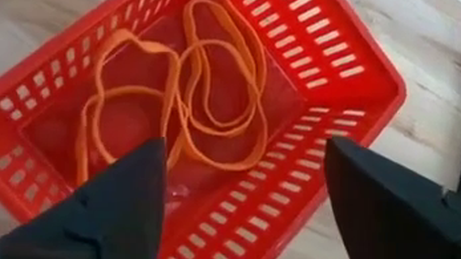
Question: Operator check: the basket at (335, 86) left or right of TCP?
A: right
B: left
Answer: A

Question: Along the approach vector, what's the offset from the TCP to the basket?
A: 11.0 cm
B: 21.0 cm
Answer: A

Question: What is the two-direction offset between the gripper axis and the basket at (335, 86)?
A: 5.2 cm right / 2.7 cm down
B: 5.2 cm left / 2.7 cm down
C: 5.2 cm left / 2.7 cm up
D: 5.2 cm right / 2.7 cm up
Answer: A

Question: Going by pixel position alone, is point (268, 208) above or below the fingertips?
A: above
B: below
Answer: B

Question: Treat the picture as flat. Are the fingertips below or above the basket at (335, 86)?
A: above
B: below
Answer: B

